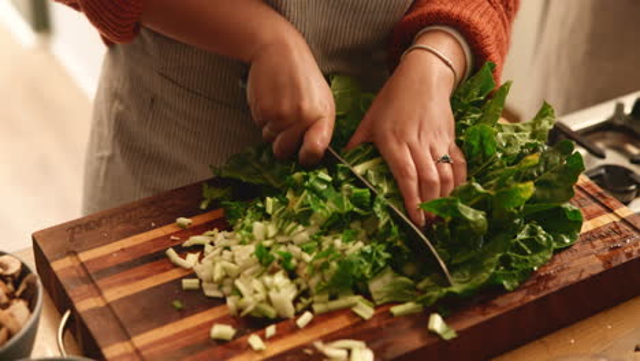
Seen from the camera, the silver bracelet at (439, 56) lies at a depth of 132.3 cm.
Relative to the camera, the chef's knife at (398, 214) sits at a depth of 122.3 cm.
